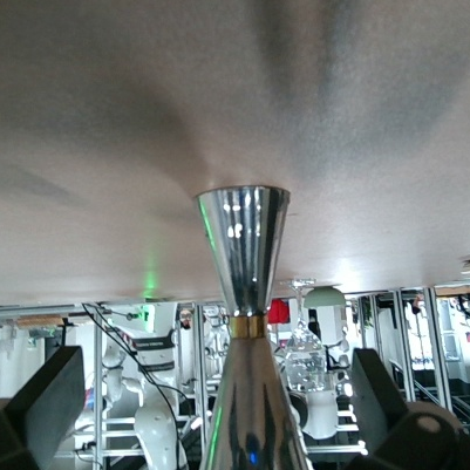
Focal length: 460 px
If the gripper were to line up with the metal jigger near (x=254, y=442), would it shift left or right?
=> Right, judging by the image.
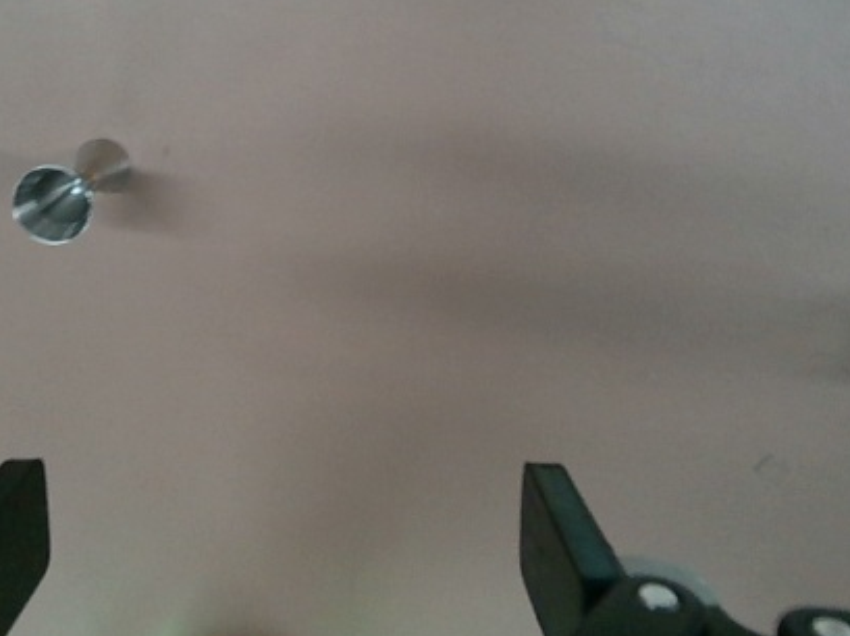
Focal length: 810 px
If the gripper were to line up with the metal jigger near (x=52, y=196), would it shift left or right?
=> Left, judging by the image.
